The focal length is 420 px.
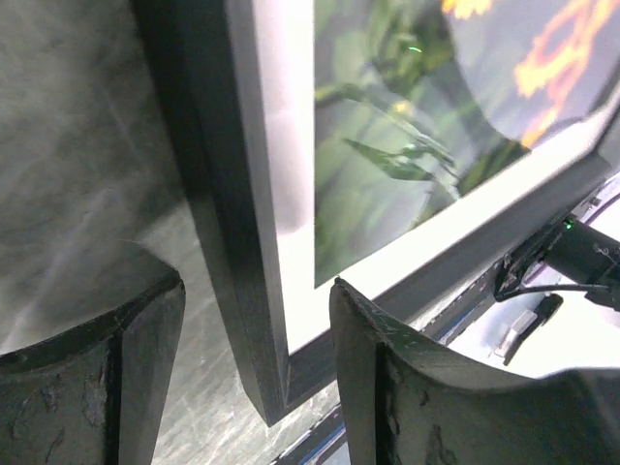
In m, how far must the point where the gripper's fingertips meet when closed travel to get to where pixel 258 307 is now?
0.010

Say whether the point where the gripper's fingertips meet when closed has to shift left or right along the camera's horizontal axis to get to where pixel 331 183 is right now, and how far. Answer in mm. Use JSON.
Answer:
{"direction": "right", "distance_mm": 29}

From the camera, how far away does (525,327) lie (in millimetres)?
927

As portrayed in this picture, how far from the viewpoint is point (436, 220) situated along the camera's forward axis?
0.251 metres

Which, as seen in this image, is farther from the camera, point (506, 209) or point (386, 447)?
point (506, 209)

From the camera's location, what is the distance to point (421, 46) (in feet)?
0.504

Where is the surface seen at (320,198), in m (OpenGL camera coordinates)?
(0.004, 0.014, -0.169)

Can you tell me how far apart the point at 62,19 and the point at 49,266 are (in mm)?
63

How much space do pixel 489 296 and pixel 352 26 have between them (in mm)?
462

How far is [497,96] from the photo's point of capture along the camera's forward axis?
0.680 ft

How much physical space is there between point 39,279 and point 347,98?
11.2cm

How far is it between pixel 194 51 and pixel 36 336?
3.73 inches

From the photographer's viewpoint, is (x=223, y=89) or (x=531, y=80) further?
(x=531, y=80)

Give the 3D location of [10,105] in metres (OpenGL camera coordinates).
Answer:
(-0.063, 0.027, -0.081)

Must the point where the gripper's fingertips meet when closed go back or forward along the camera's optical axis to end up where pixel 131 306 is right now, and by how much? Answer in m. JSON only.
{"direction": "back", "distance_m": 0.044}

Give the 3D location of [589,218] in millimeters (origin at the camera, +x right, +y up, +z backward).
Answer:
(395, 20, -631)

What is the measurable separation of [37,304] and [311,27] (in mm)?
111

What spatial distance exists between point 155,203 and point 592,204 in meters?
0.633

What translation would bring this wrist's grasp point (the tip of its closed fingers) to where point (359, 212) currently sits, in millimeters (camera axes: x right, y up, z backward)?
(43, 27, -46)

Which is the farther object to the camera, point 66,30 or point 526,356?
point 526,356

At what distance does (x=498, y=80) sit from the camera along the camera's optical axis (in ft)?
0.656

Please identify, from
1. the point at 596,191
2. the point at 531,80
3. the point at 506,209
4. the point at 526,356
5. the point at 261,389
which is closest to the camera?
the point at 261,389

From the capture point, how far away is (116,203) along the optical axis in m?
0.112

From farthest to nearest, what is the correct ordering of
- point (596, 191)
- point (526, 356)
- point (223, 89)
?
point (526, 356) > point (596, 191) > point (223, 89)

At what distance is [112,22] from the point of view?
87 millimetres

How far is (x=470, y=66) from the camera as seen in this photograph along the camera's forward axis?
17.9 centimetres

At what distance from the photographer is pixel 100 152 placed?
101mm
